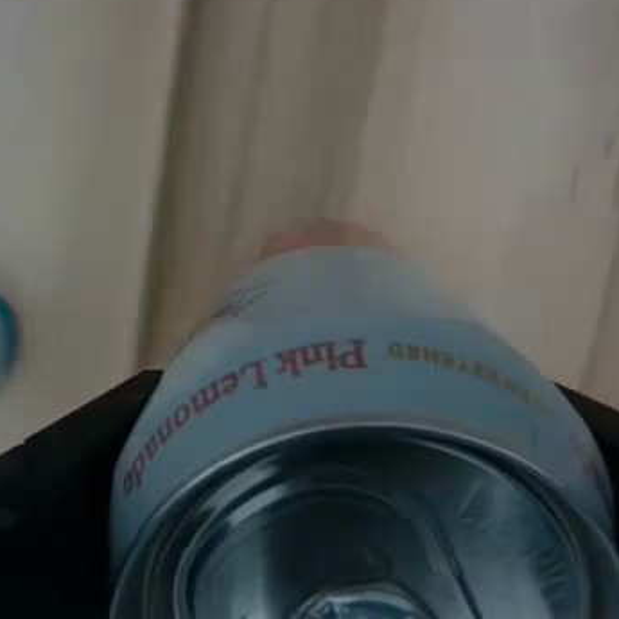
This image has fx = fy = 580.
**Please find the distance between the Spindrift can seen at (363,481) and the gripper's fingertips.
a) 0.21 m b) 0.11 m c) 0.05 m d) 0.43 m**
c

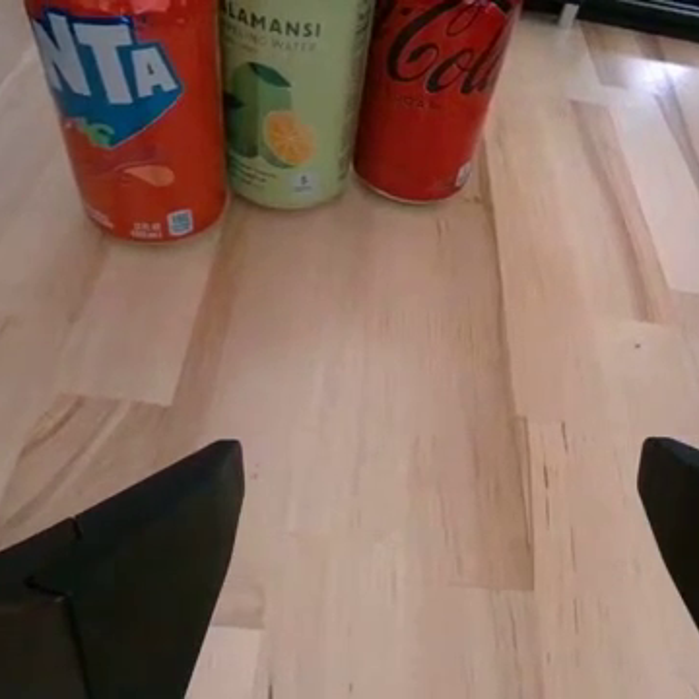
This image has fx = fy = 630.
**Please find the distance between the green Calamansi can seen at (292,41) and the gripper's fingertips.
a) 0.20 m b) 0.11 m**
a

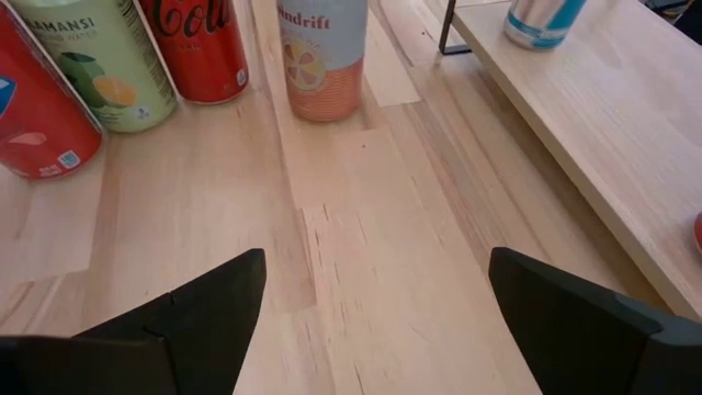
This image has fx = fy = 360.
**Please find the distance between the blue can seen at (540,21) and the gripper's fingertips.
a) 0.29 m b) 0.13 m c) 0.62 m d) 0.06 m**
a

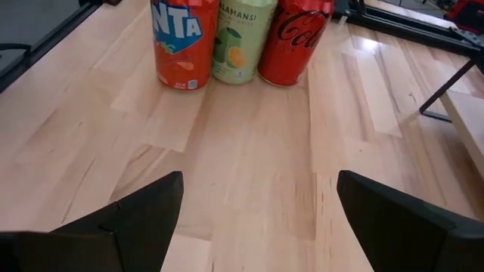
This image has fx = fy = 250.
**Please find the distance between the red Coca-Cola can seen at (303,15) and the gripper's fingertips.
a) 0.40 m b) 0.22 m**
b

